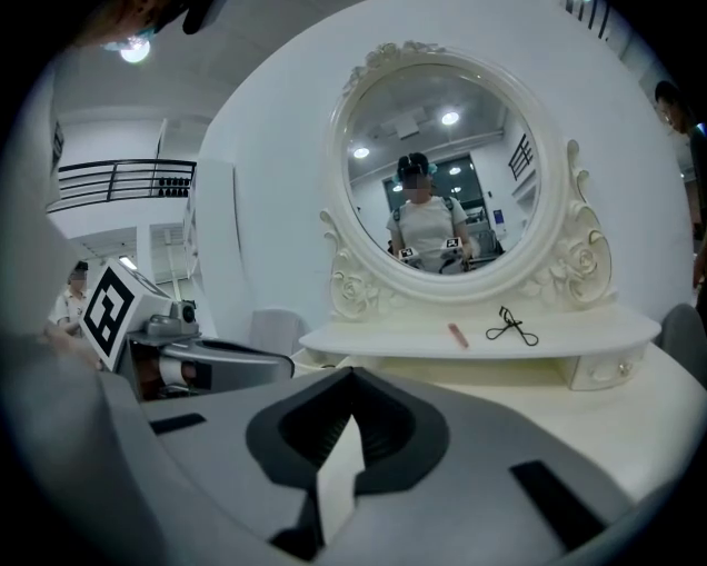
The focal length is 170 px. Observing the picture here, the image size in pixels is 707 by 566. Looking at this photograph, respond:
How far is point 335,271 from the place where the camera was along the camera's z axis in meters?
0.46

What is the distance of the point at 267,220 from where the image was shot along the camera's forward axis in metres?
0.69

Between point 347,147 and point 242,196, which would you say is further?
point 242,196

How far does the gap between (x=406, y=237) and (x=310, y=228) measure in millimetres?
328

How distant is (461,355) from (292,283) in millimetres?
606

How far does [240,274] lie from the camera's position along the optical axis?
2.943ft

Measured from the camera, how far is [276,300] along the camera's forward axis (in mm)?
747

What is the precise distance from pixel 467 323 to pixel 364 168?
44.1 centimetres

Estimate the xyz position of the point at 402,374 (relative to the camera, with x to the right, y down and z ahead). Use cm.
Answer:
(10.5, 19.4, 32.3)

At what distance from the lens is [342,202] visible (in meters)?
0.40

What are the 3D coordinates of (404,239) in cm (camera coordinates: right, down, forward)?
(11.6, -10.0, 36.9)

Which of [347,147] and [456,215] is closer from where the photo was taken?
[456,215]

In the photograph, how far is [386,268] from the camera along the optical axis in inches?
14.23

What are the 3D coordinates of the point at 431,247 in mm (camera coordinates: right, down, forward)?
(170, -78, 340)

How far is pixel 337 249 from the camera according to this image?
44.1cm

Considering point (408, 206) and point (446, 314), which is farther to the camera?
point (408, 206)

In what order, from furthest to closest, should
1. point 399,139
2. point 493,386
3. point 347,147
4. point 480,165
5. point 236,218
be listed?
point 236,218
point 347,147
point 399,139
point 480,165
point 493,386

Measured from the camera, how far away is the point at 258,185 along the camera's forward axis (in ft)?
2.32

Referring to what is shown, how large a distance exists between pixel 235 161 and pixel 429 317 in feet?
4.69

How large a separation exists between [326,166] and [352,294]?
0.36m

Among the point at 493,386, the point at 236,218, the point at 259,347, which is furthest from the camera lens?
the point at 236,218

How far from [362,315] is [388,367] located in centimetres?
14.4

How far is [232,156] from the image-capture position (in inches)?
34.76
